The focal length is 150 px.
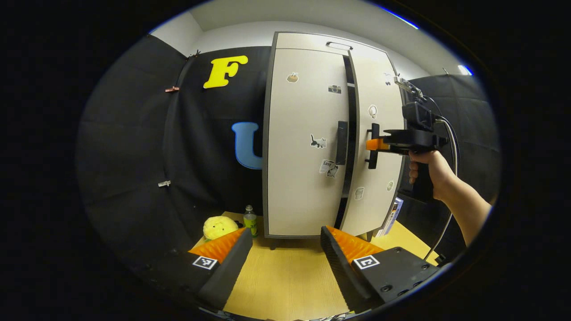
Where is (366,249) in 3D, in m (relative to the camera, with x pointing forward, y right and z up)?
(0.081, 0.067, -0.080)

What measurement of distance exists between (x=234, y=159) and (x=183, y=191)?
0.482 metres

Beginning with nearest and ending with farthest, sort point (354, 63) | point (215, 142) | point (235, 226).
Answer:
point (354, 63) < point (235, 226) < point (215, 142)

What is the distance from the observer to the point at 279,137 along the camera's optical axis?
414 mm

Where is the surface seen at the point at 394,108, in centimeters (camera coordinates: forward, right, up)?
(38.5, 41.4, 23.4)

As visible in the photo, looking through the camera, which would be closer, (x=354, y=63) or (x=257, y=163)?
(x=354, y=63)

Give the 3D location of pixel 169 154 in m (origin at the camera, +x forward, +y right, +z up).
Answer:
(0.694, -0.740, 0.058)

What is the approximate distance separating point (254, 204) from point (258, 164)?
0.304m

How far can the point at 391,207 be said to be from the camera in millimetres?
444

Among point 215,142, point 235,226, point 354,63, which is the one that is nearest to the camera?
point 354,63

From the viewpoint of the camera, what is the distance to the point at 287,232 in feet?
1.613

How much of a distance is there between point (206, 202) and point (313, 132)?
2.838 feet

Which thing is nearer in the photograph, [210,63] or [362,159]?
[362,159]

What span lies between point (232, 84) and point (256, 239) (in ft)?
3.248

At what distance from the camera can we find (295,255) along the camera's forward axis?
1.651 ft

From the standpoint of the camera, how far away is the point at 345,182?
1.446 ft

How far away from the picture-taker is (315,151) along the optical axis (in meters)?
0.423

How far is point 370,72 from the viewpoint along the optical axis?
364 millimetres

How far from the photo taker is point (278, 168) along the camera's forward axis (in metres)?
0.436

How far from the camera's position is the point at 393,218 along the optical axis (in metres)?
0.523

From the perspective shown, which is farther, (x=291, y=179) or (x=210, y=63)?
(x=210, y=63)

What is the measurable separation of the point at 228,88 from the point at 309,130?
25.24 inches

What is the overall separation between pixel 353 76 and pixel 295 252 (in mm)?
835
